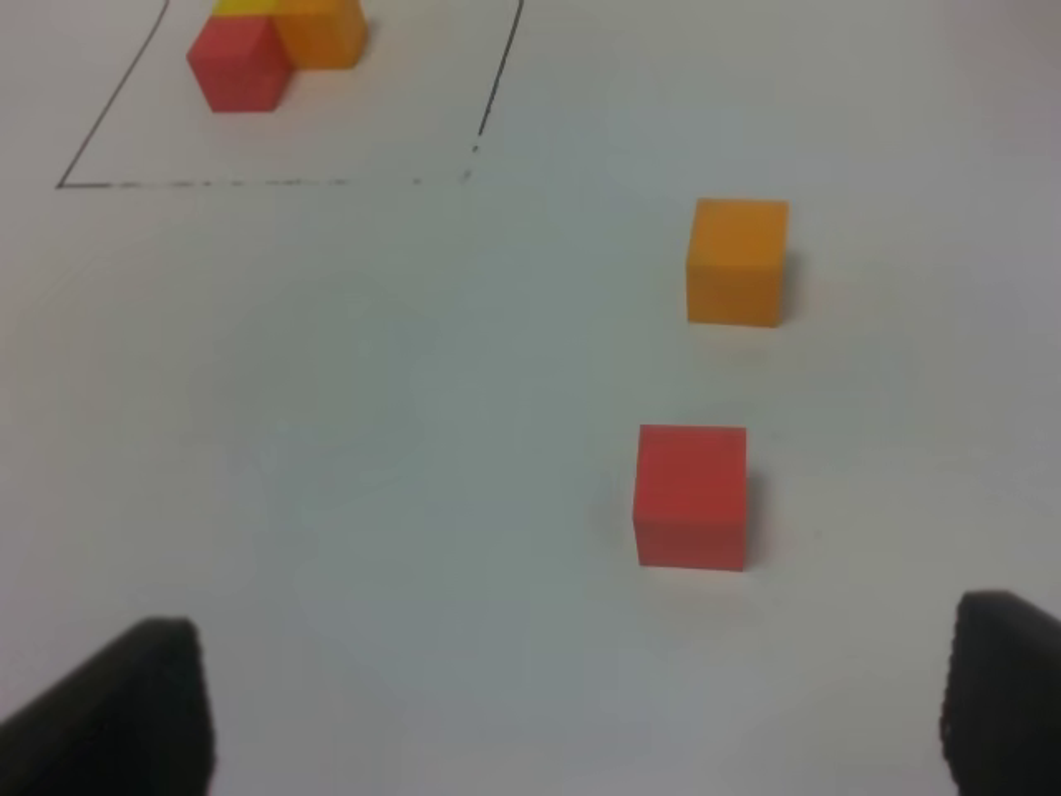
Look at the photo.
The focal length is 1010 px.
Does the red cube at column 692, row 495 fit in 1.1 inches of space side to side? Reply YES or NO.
NO.

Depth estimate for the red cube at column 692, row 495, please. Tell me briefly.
The red cube at column 692, row 495 is at a depth of 14.4 inches.

